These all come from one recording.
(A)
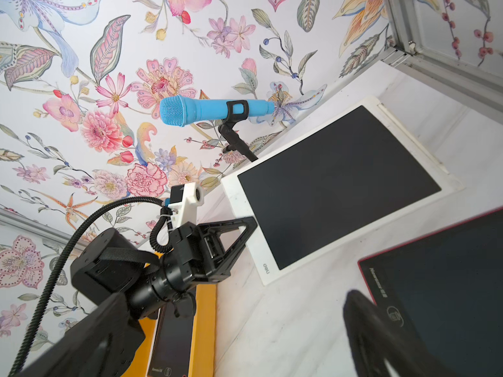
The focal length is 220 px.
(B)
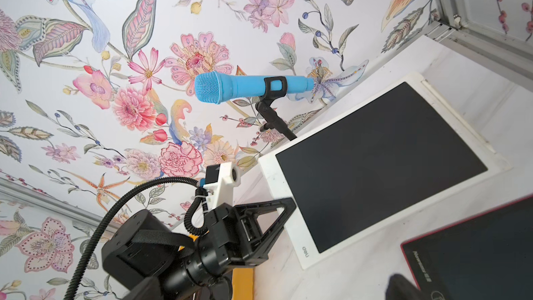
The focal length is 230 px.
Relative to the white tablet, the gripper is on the left.
